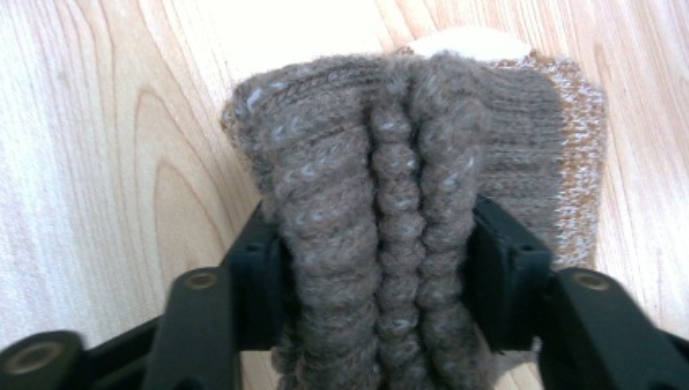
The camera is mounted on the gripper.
[request] Guess how far point (249, 59) is from the lens. [centimetres] Reply in plain English.
[reply] Point (249, 59) sits about 14.3 centimetres away.
[request] For this image, determine the depth of point (158, 104). [centimetres] Reply in plain English.
[reply] The camera is 13.3 centimetres from point (158, 104).
[request] Estimate how far from the lens point (377, 160) is. [centimetres] Reply in plain English.
[reply] I'd say 7.6 centimetres.
[request] From where the camera stands, is point (153, 140) or point (650, 150) closer? Reply in plain English.
[reply] Point (153, 140) is in front.
[request] Give the depth of point (82, 96) relative to the camera. [centimetres] Reply in plain English.
[reply] It's 12.7 centimetres away.
[request] Give me the depth of point (210, 296). [centimetres] Reply in plain English.
[reply] 6.2 centimetres from the camera.
